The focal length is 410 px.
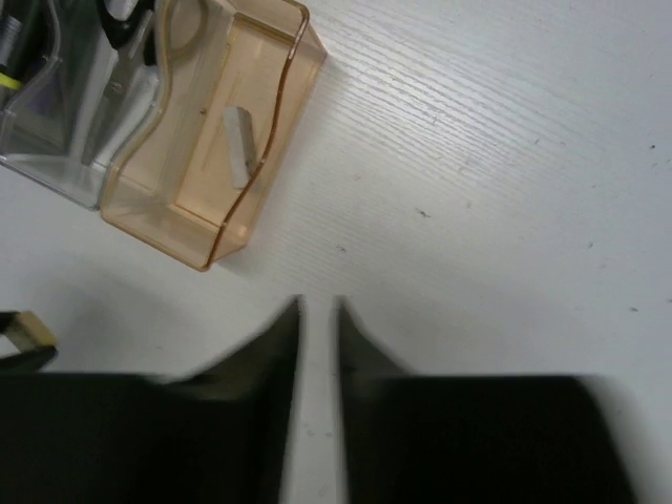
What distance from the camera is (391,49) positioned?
0.877 ft

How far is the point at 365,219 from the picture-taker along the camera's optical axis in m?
0.290

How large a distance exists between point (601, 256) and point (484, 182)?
0.294 ft

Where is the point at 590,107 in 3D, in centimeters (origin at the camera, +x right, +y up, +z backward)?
(15.7, 9.3, -25.1)

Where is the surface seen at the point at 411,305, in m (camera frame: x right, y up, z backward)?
(0.054, -0.033, -0.295)

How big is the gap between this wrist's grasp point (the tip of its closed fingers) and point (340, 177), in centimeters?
15.7

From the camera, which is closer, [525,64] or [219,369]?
[219,369]

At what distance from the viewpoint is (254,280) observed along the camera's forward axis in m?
0.314

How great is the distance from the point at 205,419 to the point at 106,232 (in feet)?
1.109

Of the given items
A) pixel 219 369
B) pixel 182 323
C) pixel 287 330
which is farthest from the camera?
pixel 182 323

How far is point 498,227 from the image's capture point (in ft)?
0.901

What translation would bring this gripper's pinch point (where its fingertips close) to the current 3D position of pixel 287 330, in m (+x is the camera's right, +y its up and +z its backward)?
(-0.007, -0.003, 0.038)

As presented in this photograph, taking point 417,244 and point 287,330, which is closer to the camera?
point 287,330

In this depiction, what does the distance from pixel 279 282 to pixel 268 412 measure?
25.1 cm

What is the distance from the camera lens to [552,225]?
0.878 ft

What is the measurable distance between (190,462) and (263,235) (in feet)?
0.897

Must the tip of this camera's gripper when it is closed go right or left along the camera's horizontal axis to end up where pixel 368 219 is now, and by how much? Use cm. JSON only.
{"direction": "right", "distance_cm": 2.9}

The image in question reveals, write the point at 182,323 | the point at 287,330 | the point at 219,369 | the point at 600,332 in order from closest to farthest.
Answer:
the point at 219,369 → the point at 287,330 → the point at 600,332 → the point at 182,323

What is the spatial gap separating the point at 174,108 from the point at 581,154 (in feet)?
0.922

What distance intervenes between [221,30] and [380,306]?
0.225m

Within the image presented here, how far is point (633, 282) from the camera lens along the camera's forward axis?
265mm

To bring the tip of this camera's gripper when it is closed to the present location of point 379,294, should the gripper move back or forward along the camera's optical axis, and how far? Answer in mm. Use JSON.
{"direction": "forward", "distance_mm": 149}

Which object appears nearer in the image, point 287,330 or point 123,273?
point 287,330

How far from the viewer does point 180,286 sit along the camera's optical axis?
1.073 ft

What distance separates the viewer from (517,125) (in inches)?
10.28

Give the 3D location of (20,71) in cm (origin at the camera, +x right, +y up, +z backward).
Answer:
(-22.4, 13.2, -28.9)

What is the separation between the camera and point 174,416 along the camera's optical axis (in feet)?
0.114
